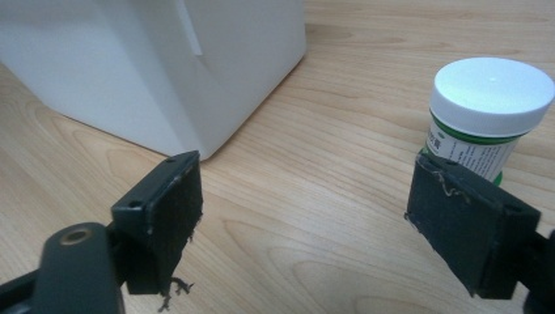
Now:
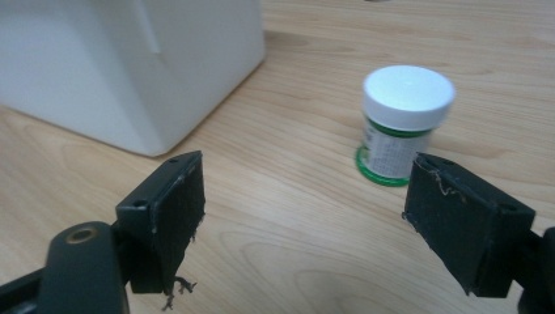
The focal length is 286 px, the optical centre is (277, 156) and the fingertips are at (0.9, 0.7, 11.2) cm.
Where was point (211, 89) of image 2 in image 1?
[252, 90]
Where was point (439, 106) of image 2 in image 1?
[532, 108]
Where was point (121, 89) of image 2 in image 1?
[162, 94]
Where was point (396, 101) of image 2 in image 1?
[476, 101]
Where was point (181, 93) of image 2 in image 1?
[222, 95]
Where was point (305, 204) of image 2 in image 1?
[360, 217]
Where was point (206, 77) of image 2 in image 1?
[247, 78]
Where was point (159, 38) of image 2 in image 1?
[201, 39]
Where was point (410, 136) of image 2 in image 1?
[492, 143]
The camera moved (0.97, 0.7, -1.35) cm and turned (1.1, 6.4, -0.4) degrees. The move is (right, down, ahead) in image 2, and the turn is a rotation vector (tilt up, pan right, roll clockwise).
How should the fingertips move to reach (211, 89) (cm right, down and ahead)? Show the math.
Same point in image 1: (252, 90)
Lens distortion: small
Corrected for the turn = (252, 90) rotated by (-1.1, -6.4, 0.4) degrees = (220, 94)
Shift in x = 220 - 211 = 9 px, too small to triangulate
Depth: about 21.5 cm
Right of the camera = (x - centre x) * depth / focal length = (211 - 277) * 21.5 / 286 = -5.0 cm
Down from the camera = (y - centre y) * depth / focal length = (89 - 156) * 21.5 / 286 = -5.0 cm
From the fingertips = (right, down, depth) - fingertips = (-5.0, -5.0, 21.5) - (0.9, 0.7, 11.2) = (-5.9, -5.7, 10.3) cm
Would closing now pinch that exact spot? no
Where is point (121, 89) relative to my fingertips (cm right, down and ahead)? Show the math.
Same point in image 1: (162, 94)
Lens distortion: small
Corrected for the turn = (162, 94) rotated by (-1.1, -6.4, 0.4) degrees = (124, 96)
Shift in y = 96 - 89 = 7 px, too small to triangulate
Depth: about 15.8 cm
Right of the camera = (x - centre x) * depth / focal length = (121 - 277) * 15.8 / 286 = -8.6 cm
Down from the camera = (y - centre y) * depth / focal length = (89 - 156) * 15.8 / 286 = -3.7 cm
From the fingertips = (right, down, depth) - fingertips = (-8.6, -3.7, 15.8) - (0.9, 0.7, 11.2) = (-9.5, -4.4, 4.6) cm
Would closing now pinch that exact spot? no
